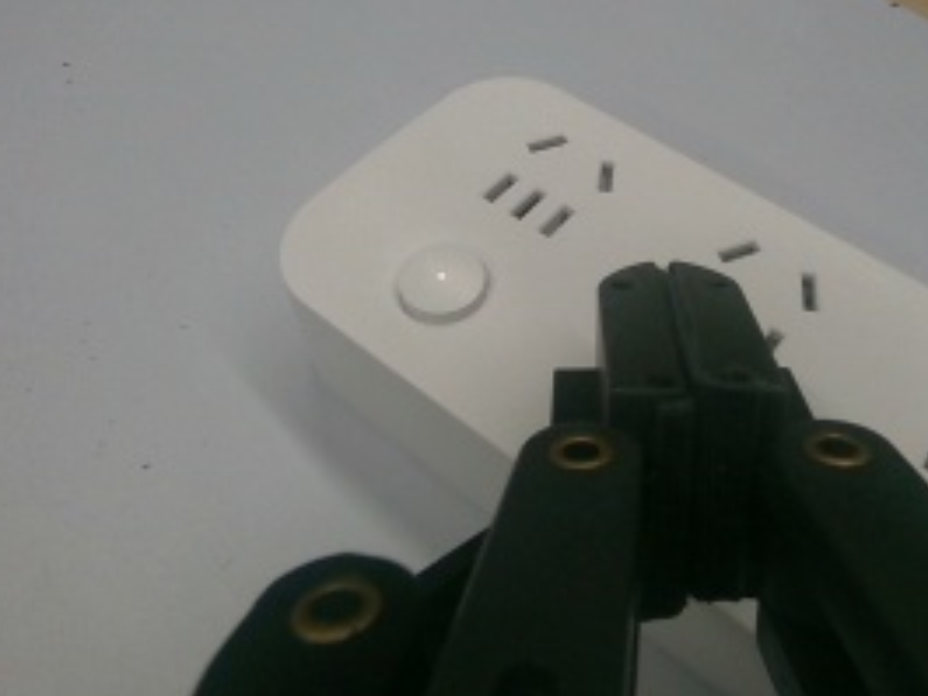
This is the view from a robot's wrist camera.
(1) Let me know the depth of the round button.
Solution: Close to 12.3 centimetres.
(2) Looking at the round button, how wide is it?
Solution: Just about 1.5 centimetres.
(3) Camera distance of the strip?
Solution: 12.6 centimetres, roughly.
